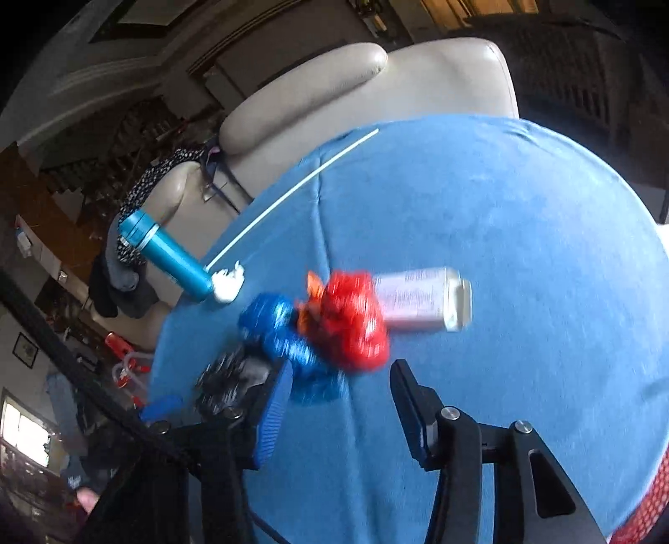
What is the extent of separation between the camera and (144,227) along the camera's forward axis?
0.34 meters

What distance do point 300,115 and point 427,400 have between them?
0.70 metres

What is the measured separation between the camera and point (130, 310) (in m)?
0.94

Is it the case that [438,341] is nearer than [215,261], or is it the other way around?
[438,341]

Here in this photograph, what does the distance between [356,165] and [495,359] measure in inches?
17.14

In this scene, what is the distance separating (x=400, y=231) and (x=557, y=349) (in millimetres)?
212

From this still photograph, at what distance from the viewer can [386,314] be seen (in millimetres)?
215

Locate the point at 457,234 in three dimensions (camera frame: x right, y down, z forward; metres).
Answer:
(0.124, -0.063, 0.245)

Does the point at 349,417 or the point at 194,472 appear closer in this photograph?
the point at 194,472

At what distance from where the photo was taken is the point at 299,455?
0.19 meters

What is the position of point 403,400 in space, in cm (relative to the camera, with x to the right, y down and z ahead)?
(2.5, 3.9, 8.9)

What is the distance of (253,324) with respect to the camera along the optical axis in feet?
0.76

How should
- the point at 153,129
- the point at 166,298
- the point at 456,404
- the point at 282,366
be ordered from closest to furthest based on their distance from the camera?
1. the point at 282,366
2. the point at 456,404
3. the point at 166,298
4. the point at 153,129

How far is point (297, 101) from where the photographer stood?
50.6 cm

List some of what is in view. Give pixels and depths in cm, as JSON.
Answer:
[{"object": "white box", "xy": [422, 299], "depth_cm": 20.4}, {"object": "black bag", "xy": [230, 376], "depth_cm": 22.4}, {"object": "red plastic wad", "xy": [354, 322], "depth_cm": 18.1}]

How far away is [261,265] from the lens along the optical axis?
16.09 inches

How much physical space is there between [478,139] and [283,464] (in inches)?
20.64

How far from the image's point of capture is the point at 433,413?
74 millimetres
